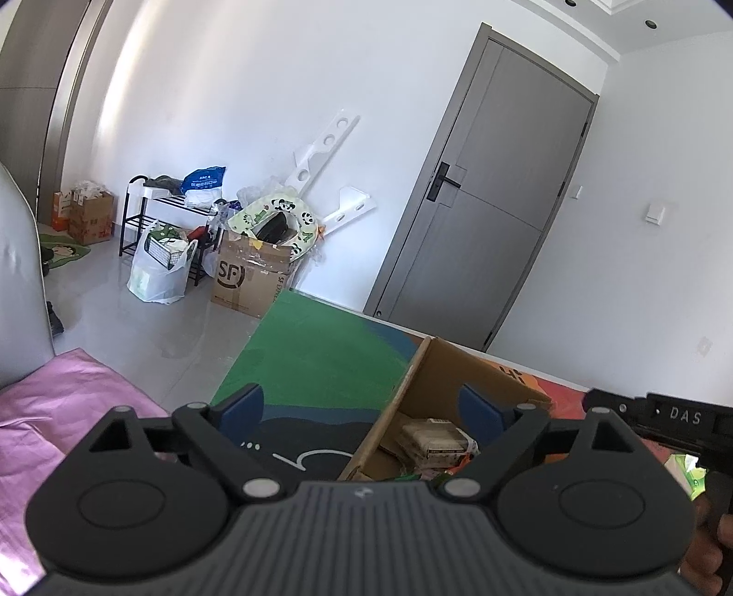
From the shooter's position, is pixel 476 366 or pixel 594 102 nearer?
pixel 476 366

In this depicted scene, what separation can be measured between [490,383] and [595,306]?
1.354m

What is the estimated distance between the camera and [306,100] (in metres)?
1.637

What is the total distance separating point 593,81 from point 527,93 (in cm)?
54.7

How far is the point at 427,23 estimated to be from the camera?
145.1 centimetres

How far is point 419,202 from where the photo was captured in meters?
1.860

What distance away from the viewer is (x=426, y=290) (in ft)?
6.777

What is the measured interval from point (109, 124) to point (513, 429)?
2.651m

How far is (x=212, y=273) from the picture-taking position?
1840 millimetres

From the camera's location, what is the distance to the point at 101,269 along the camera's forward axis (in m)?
1.555

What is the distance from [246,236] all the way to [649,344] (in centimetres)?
181.0

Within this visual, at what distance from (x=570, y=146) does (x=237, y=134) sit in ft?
6.539

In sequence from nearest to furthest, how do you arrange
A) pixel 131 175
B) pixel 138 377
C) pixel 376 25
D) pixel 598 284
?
pixel 138 377, pixel 598 284, pixel 376 25, pixel 131 175

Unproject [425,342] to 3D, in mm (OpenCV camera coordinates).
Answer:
(56, 42, 320)

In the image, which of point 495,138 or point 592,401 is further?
point 495,138

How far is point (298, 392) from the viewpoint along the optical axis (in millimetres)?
344

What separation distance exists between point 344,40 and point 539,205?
4.893 feet

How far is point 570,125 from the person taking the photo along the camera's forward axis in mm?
1645

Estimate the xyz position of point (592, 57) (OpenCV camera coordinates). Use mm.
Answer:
(1455, -1554, 1428)

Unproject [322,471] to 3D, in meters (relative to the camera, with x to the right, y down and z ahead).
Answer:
(-0.037, 0.145, 0.261)

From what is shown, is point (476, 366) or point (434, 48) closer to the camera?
point (476, 366)

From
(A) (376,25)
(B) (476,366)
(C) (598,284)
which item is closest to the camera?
(B) (476,366)

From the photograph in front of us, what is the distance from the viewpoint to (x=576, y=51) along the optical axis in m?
1.428
